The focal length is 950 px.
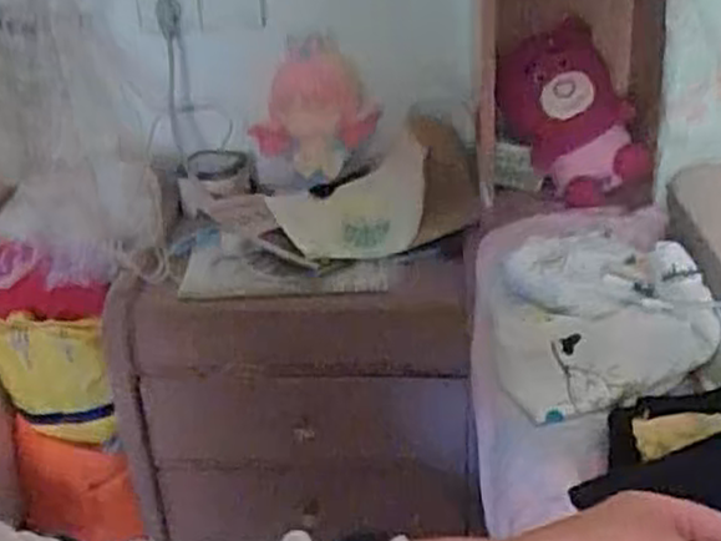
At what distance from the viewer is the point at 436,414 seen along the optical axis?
1.078m

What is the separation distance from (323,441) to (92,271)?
34.1cm

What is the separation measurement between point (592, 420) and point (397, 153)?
52.7 cm

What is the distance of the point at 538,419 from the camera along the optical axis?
33.27 inches

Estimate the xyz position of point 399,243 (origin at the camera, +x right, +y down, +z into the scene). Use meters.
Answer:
(0.047, -0.032, 1.156)

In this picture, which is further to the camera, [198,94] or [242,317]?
[198,94]

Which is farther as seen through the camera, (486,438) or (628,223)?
(628,223)

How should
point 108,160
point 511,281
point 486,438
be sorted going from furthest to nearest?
1. point 108,160
2. point 511,281
3. point 486,438

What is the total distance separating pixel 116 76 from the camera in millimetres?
1202

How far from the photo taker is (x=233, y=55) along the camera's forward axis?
1.200 meters

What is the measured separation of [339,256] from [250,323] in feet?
0.441

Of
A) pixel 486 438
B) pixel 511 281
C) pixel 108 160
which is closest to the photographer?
pixel 486 438

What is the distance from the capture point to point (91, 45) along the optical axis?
1185mm

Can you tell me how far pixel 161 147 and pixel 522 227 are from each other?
1.524ft

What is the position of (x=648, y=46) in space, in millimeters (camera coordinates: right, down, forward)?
(346, -269, 1154)

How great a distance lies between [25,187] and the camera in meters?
1.085

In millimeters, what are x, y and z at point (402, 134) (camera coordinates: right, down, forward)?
(56, -182, 1274)

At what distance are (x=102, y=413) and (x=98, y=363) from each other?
0.222 ft

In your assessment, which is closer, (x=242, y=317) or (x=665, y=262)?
(x=665, y=262)

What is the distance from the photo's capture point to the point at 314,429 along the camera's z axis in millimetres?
1108

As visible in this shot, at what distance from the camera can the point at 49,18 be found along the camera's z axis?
3.874ft

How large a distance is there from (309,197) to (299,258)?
5.03 inches

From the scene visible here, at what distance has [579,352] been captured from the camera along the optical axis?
2.869ft
